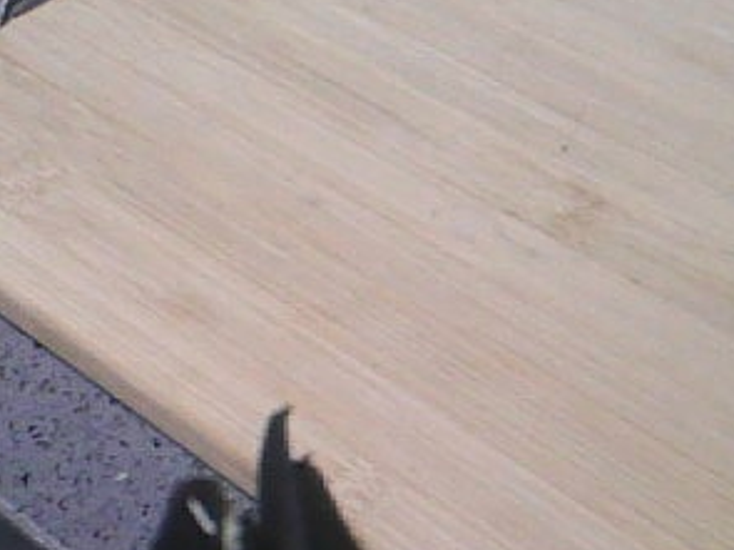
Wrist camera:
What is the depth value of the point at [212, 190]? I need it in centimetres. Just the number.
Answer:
35.3
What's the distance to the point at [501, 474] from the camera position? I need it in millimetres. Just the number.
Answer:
307
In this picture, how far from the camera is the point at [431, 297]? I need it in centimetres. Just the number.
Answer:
33.7
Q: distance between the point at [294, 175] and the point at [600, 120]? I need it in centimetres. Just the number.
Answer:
9.6
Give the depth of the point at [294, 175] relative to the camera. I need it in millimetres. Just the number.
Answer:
359
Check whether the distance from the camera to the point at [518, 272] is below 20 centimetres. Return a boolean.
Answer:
False
